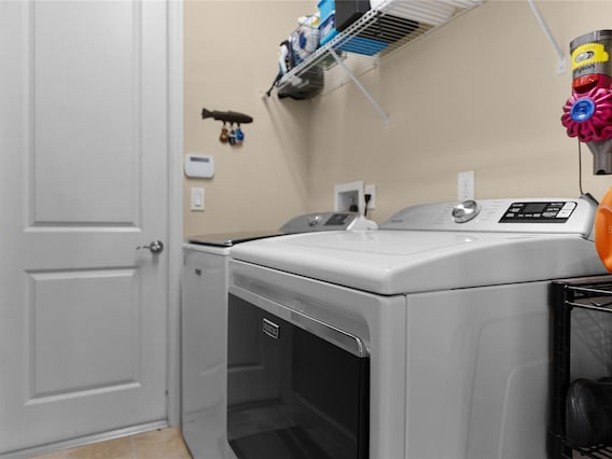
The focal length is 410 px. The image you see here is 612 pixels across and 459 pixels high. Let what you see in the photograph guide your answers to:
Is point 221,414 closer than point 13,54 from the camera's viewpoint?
Yes

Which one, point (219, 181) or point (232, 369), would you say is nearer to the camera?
point (232, 369)

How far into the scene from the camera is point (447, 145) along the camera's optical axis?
5.21ft

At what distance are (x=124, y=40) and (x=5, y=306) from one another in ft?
4.47

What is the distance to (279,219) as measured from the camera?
96.3 inches

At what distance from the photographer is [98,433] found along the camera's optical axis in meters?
1.98

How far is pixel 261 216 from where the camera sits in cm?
238

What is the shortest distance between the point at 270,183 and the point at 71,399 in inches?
58.0

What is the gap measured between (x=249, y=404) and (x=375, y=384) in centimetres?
63

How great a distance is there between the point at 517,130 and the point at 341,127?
1056mm

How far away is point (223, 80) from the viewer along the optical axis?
2267 mm

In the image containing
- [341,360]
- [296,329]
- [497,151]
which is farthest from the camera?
[497,151]

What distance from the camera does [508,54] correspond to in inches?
53.6

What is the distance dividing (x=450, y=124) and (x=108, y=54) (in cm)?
163

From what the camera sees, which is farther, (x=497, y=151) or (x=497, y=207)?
(x=497, y=151)

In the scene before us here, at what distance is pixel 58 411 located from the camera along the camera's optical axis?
1.91m

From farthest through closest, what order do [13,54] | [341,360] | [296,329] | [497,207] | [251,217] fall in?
[251,217] → [13,54] → [497,207] → [296,329] → [341,360]

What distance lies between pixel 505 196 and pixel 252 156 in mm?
1413

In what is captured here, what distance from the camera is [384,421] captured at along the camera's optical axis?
25.9 inches

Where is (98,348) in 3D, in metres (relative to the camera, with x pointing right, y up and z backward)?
(-1.00, -0.57, -1.98)

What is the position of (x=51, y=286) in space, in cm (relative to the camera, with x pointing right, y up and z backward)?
(-118, -26, -190)

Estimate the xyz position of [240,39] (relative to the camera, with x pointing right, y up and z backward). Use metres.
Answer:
(-0.36, 1.06, -2.30)

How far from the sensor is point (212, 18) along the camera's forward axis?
2.22m
